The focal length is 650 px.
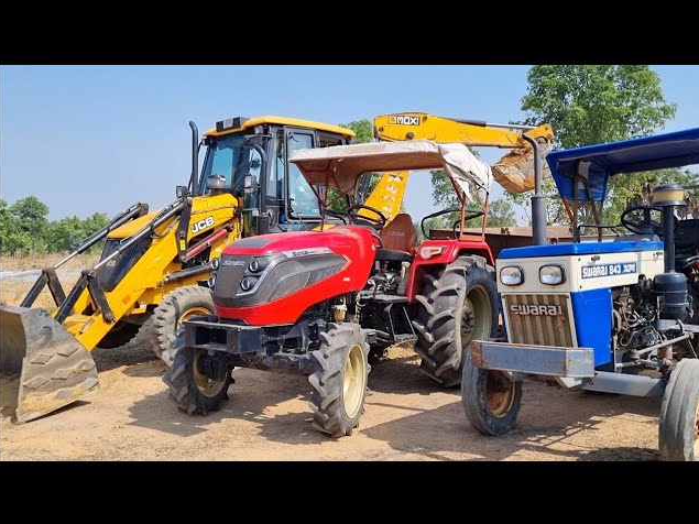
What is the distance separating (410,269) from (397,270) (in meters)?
0.44

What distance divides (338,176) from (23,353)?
361 centimetres

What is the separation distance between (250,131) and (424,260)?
3.16 meters

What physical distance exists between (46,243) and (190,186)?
2214cm

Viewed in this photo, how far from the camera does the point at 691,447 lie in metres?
4.00

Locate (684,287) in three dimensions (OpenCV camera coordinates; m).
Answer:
(2.53, 0.20, 4.95)

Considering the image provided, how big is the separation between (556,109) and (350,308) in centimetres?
982

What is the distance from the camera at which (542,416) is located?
5593 millimetres

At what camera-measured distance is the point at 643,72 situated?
1373 centimetres

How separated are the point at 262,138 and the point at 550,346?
476cm

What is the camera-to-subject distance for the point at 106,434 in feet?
17.5

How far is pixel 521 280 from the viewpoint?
4552 mm

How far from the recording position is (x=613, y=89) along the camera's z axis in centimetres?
1381

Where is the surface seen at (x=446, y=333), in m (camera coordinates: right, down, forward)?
(0.90, 0.66, 6.06)

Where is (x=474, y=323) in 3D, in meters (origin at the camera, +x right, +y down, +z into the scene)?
(1.32, 0.64, 6.88)

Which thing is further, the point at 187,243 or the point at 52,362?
the point at 187,243

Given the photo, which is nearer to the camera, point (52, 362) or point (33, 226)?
point (52, 362)

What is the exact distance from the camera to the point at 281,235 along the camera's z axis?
573 cm

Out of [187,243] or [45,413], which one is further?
[187,243]

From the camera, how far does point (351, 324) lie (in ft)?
17.5

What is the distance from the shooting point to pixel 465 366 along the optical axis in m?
5.05

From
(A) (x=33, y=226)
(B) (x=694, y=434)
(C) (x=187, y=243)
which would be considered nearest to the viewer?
(B) (x=694, y=434)

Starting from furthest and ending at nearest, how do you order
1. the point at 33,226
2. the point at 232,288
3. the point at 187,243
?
1. the point at 33,226
2. the point at 187,243
3. the point at 232,288
